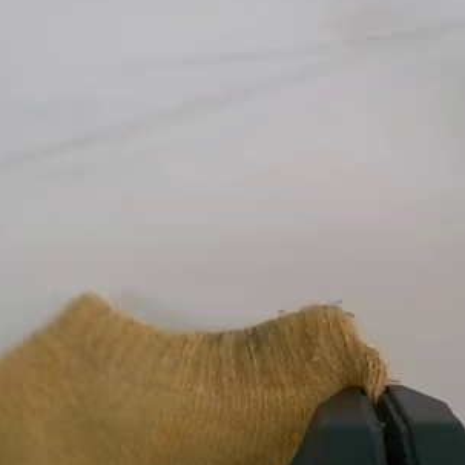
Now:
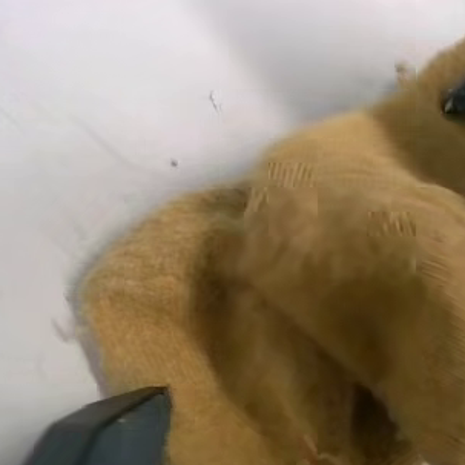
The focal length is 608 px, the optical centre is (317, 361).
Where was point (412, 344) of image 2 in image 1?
moved
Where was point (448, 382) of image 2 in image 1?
moved
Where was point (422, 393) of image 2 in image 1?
moved
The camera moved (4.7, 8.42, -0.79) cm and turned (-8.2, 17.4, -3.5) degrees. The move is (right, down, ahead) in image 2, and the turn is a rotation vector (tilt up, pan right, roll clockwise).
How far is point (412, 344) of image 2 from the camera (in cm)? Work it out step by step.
Same point in image 1: it moved, so can't triangulate
Depth ≈ 9.1 cm
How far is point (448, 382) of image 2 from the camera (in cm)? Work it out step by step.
Same point in image 1: it moved, so can't triangulate
Depth ≈ 8.8 cm
